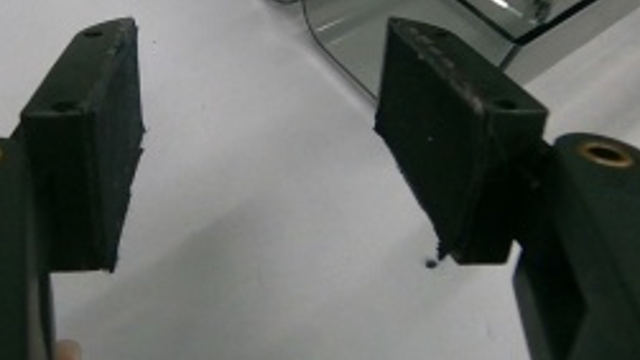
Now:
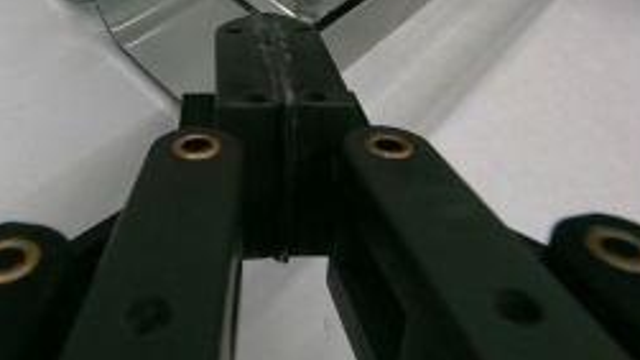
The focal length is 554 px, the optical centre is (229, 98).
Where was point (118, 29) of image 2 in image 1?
[322, 29]
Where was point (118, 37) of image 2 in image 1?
[320, 36]
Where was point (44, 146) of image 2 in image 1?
[254, 125]
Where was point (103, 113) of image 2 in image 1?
[302, 102]
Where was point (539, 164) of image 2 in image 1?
out of view
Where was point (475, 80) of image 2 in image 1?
out of view
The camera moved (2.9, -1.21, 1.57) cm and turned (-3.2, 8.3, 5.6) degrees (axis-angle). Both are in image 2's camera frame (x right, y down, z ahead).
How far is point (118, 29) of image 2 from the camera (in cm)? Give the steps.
Match in image 1: (322, 29)
Lens distortion: small
Without the rotation = (322, 29) rotated by (3.2, -8.3, -5.6) degrees = (233, -6)
Disparity in x = 233 − 118 = 115 px
Pixels from centre = 233 − 229 = 4 px
Depth = (focal length × move right − pixels from centre × move ahead) ÷ disparity = (554 × 2.9 − 4 × 1.57) ÷ 115 = (1606.6 − 6.28) ÷ 115 = 1600.32 ÷ 115 = 13.9 cm
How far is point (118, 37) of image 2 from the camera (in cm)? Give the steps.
Match in image 1: (320, 36)
Lens distortion: small
Without the rotation = (320, 36) rotated by (3.2, -8.3, -5.6) degrees = (232, 1)
Disparity in x = 232 − 118 = 114 px
Pixels from centre = 232 − 229 = 3 px
Depth = (focal length × move right − pixels from centre × move ahead) ÷ disparity = (554 × 2.9 − 3 × 1.57) ÷ 114 = (1606.6 − 4.71) ÷ 114 = 1601.89 ÷ 114 = 14.1 cm
